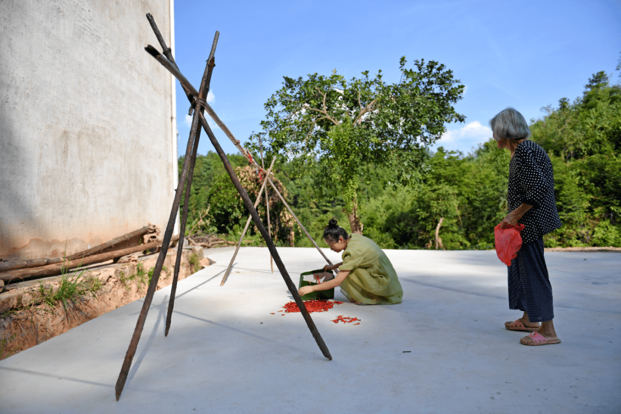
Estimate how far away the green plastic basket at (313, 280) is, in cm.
338.1
